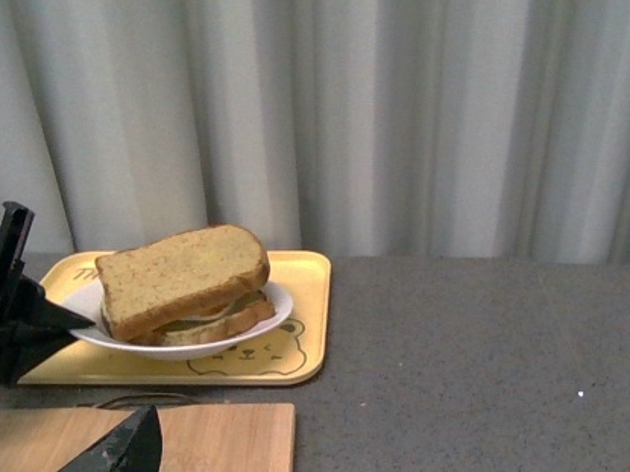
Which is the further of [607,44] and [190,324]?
[607,44]

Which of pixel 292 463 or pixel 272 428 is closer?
pixel 292 463

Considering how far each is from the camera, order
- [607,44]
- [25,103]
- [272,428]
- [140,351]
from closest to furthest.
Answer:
[272,428] < [140,351] < [607,44] < [25,103]

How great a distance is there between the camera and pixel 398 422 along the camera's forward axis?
46.2cm

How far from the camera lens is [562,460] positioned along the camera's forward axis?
1.375ft

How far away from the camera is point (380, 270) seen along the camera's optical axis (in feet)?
2.286

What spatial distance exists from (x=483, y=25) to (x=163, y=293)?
406mm

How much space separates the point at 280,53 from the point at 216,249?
0.232m

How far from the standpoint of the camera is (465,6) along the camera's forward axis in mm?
619

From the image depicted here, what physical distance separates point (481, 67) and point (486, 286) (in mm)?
231

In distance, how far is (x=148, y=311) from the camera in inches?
19.17

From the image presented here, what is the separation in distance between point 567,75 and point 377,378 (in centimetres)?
39.4

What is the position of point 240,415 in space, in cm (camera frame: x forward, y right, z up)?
(45.5, -5.7, -13.7)

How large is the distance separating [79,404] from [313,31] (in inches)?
17.07

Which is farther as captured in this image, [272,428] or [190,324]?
[190,324]

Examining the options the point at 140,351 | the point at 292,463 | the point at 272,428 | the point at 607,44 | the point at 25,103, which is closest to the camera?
the point at 292,463

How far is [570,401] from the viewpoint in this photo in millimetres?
477

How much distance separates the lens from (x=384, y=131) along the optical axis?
66.8 centimetres

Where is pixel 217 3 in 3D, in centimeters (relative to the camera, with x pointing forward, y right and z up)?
(61.8, -9.5, 22.7)

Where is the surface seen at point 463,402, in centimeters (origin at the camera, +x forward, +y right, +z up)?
(47.9, 12.1, -13.6)

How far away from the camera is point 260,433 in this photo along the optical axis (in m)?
0.434

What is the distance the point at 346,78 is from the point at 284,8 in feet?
0.305

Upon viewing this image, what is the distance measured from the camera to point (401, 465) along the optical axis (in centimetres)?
42.3
